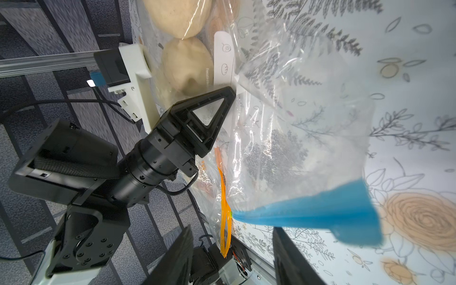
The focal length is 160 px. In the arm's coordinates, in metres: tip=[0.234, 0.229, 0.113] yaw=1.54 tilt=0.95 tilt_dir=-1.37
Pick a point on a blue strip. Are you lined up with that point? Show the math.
Blue strip: pixel (339, 210)
Spot straight below the gripper: (324, 159)
Gap right in the picture ≈ 0.028 m
Gap up in the picture ≈ -0.039 m
Picture right, in the arm's axes = (cos(yaw), sin(yaw)) = (cos(1.54), sin(1.54)) = (0.031, 1.000)
Picture up, in the arm's axes = (-sin(yaw), cos(yaw)) = (-1.000, 0.031)
Move = gap right * picture right + gap up * picture up = 0.028 * (0.031, 1.000) + (-0.039) * (-1.000, 0.031) = (0.040, 0.027) m
New position = tip + move = (0.234, 0.229) + (0.040, 0.027) = (0.274, 0.256) m
Distance to move = sqrt(0.040^2 + 0.027^2) = 0.048 m
Lined up (within 0.02 m)? 0.048 >= 0.02, so no
